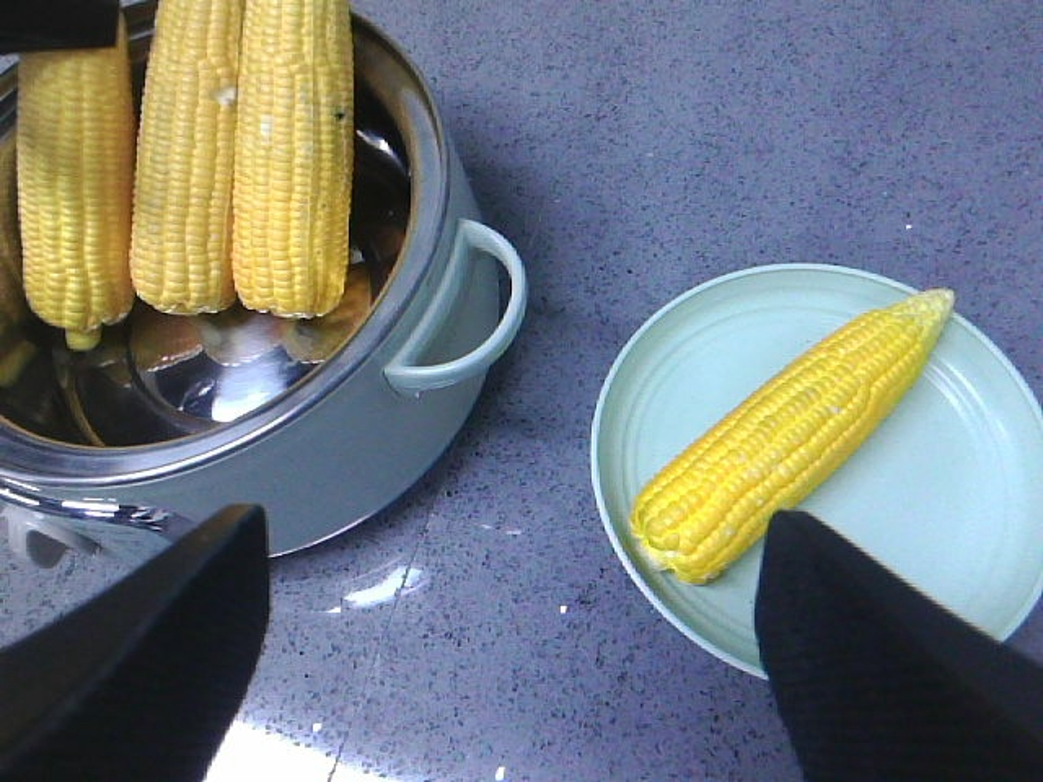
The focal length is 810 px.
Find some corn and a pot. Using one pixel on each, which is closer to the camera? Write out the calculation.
Corn: pixel (708, 505), depth ≈ 33.4 cm
Pot: pixel (310, 422), depth ≈ 29.1 cm
Depths: 29.1 < 33.4
Closer to the camera: pot
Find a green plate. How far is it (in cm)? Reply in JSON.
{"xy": [939, 496], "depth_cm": 36.5}
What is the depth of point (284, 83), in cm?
33.0
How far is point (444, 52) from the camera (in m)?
0.54
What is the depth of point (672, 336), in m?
0.41
